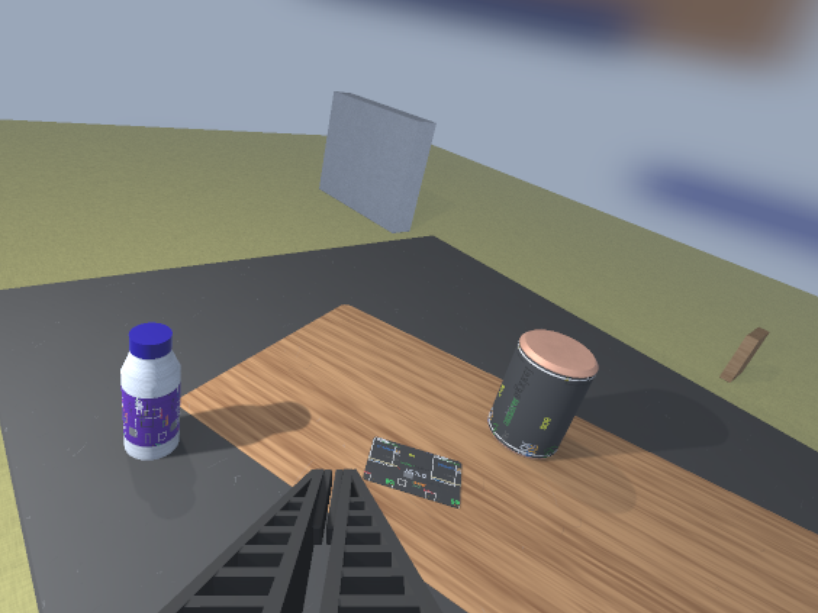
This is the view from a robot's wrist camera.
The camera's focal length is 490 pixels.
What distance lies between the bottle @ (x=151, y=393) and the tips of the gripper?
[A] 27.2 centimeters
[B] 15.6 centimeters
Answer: [A] 27.2 centimeters
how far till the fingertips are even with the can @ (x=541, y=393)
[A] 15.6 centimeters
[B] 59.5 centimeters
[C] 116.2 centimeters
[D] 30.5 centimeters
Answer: [D] 30.5 centimeters
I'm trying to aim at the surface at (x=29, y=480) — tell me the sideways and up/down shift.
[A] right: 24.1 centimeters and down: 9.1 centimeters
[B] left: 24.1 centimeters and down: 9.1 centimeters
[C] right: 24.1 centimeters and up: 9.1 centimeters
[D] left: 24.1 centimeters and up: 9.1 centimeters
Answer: [B] left: 24.1 centimeters and down: 9.1 centimeters
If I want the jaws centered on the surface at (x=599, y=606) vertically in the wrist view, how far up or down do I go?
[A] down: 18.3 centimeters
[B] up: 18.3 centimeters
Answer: [A] down: 18.3 centimeters
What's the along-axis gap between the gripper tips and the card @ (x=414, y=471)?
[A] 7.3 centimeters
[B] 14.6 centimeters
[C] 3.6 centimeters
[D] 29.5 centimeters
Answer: [D] 29.5 centimeters
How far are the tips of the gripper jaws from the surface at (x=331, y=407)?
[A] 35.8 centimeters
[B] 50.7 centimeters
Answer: [A] 35.8 centimeters
